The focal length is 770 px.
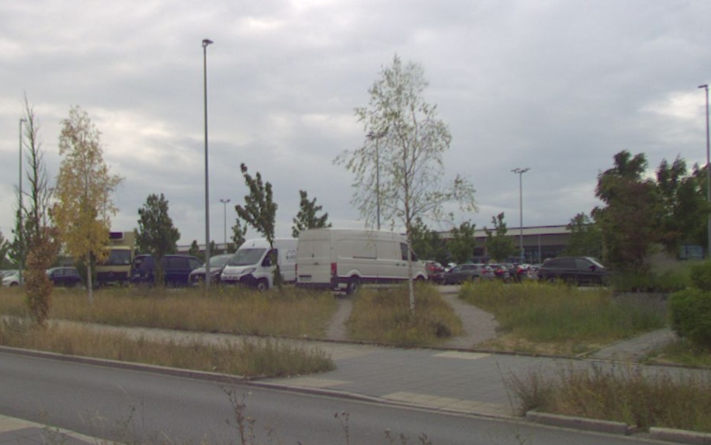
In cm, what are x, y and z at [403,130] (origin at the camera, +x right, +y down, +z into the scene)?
(112, -222, 1980)

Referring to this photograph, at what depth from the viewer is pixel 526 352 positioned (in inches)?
590

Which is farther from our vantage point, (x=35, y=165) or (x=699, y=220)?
(x=699, y=220)

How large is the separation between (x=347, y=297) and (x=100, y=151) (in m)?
10.5

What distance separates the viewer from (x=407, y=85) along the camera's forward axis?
20.0 meters

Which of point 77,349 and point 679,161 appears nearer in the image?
point 77,349

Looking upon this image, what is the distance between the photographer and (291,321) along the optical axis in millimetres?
21596

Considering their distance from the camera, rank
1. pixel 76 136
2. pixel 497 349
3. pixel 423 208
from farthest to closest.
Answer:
pixel 76 136 → pixel 423 208 → pixel 497 349

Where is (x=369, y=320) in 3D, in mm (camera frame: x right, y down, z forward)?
(287, 2364, 19385)

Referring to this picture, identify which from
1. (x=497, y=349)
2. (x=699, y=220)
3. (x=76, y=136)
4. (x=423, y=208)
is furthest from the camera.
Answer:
(x=699, y=220)

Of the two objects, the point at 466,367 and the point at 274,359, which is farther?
the point at 466,367

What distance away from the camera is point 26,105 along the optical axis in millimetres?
16623

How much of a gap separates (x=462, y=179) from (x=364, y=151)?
2.79 metres

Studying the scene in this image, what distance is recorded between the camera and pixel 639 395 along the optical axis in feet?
30.2

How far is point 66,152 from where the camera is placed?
26312mm

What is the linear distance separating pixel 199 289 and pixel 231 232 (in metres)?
36.5

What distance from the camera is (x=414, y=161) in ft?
65.3

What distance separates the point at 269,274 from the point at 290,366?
21.0 meters

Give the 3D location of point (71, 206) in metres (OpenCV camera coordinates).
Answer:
(-9.80, -0.58, 25.70)

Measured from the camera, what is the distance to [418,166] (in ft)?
65.7

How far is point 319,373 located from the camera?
12144mm

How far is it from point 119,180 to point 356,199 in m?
11.1

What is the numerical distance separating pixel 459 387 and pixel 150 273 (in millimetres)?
28920
